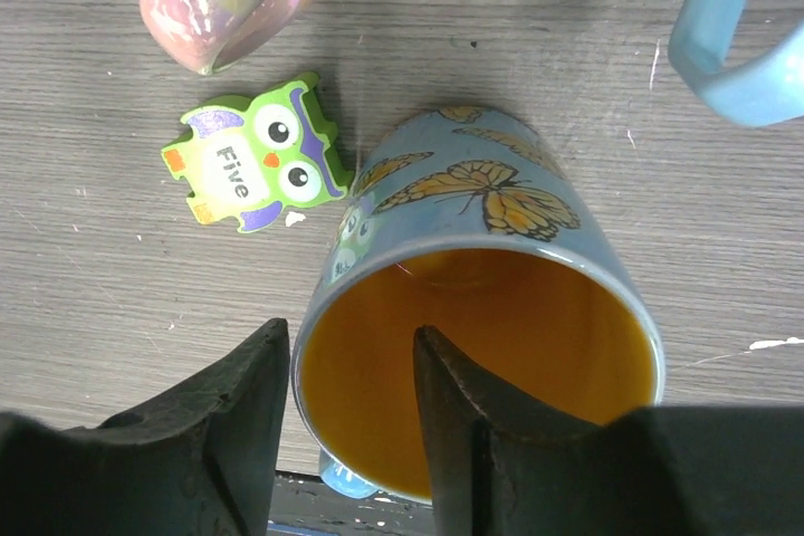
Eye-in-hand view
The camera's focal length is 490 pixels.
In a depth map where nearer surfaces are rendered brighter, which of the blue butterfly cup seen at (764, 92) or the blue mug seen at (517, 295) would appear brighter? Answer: The blue butterfly cup
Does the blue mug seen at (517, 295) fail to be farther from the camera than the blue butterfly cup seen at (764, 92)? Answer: No
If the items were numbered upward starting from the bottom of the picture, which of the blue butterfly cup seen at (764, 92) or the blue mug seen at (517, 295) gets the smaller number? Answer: The blue mug
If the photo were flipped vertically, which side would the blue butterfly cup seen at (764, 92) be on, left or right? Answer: Right
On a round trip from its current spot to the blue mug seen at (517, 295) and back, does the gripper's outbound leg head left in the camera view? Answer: No
